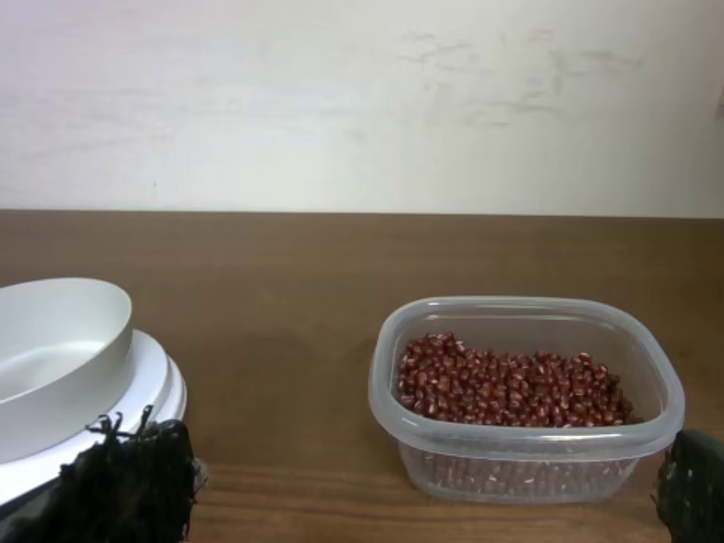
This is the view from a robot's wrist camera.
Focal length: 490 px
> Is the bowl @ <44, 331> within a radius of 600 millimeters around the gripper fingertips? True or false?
true
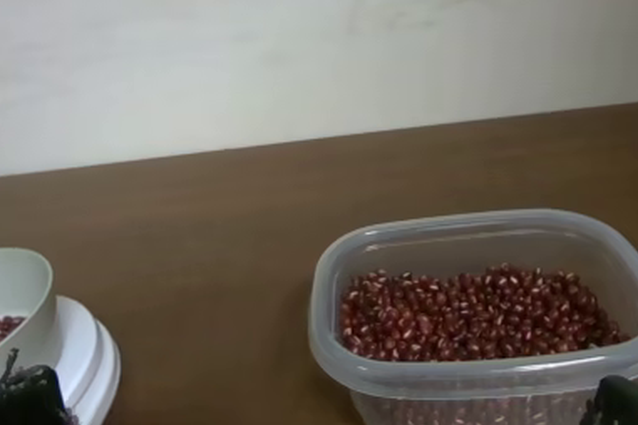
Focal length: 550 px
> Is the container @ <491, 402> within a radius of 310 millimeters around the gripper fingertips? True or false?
true
